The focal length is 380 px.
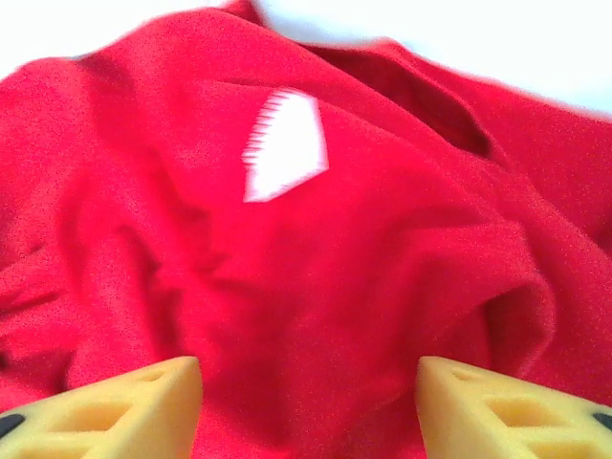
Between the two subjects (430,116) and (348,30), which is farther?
(348,30)

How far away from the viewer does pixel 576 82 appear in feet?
0.556

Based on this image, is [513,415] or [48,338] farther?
[48,338]

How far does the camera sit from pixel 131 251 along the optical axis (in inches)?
6.23

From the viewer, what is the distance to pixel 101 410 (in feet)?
0.233

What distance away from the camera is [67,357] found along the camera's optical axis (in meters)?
0.178

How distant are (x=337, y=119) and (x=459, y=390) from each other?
0.097 m

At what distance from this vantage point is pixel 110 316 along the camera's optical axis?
6.00 inches

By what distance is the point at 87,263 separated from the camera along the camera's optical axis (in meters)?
0.168

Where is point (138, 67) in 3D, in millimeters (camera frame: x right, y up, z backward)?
(-83, 82, -185)

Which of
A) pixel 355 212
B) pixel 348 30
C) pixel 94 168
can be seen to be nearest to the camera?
pixel 355 212

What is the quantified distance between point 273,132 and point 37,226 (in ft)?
0.460

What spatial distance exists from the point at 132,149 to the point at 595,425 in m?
0.179

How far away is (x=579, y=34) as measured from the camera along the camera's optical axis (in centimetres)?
17.2

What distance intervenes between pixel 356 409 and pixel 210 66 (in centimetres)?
15.7

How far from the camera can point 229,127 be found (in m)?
0.149

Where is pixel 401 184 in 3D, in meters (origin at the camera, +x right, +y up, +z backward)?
(0.031, 0.016, -0.124)
